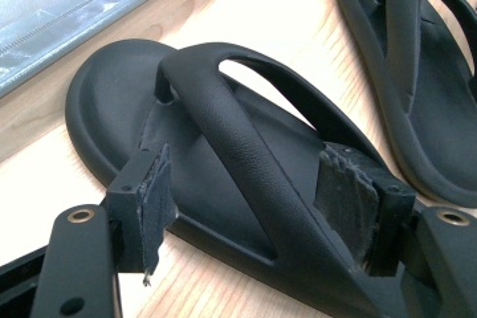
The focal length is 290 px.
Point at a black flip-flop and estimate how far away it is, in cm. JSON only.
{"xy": [153, 96], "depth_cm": 19.3}
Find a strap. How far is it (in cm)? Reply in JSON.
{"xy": [187, 70], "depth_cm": 15.5}
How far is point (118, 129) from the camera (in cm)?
17.7
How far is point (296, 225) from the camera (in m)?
0.140
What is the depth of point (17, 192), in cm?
16.1
